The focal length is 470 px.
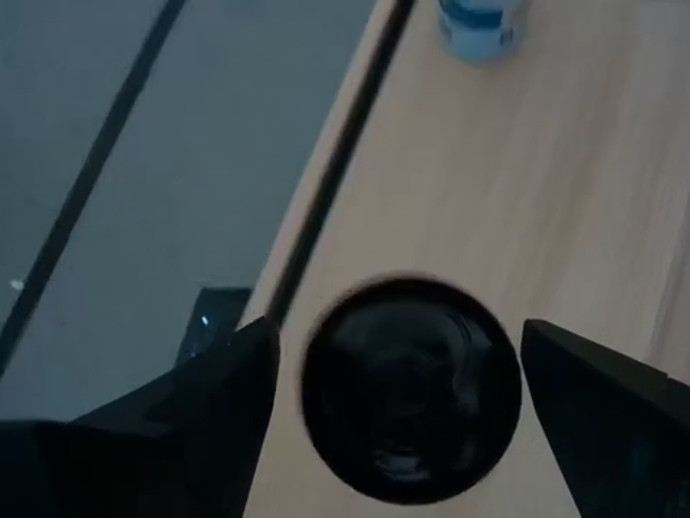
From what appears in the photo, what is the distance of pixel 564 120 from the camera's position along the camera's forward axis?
0.276 meters

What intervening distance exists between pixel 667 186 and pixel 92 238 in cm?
145.7

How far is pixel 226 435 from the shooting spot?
7.0cm

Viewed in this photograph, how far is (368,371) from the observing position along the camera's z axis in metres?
0.103

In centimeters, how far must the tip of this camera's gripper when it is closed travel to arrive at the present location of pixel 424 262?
16.7

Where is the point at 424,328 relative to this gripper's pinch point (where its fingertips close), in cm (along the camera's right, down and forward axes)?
(0.2, -0.4, -0.5)

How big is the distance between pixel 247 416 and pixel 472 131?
25.0 cm

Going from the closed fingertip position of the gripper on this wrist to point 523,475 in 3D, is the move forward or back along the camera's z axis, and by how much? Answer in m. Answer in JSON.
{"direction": "forward", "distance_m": 0.128}

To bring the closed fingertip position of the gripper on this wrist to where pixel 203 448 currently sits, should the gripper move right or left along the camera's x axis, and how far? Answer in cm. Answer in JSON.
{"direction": "left", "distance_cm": 3.5}

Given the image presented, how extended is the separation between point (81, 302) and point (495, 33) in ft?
4.535

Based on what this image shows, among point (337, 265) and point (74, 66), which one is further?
point (74, 66)

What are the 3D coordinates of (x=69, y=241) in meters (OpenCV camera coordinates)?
(-0.805, -0.052, 1.402)

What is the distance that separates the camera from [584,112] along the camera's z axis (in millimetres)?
274

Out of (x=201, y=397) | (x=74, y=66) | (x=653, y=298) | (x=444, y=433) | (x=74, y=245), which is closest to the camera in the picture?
(x=201, y=397)

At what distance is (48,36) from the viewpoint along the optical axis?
5.276ft

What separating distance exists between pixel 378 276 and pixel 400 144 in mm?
85

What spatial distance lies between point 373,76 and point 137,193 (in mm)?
1233

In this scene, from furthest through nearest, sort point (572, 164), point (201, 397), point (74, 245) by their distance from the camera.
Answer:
1. point (74, 245)
2. point (572, 164)
3. point (201, 397)

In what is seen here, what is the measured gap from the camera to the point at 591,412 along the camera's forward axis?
0.263 feet

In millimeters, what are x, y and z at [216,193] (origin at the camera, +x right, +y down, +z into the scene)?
(-362, -185, 1340)

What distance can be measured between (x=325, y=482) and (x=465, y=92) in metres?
0.248

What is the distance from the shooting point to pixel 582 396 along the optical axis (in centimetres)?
8.2

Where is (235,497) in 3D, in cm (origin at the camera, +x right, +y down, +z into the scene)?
(-1.8, 3.9, 7.6)

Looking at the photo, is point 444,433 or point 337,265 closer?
point 444,433

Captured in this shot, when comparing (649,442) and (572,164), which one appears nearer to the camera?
(649,442)

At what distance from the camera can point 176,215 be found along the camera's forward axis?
4.430ft

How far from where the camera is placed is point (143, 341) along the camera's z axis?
128.0 cm
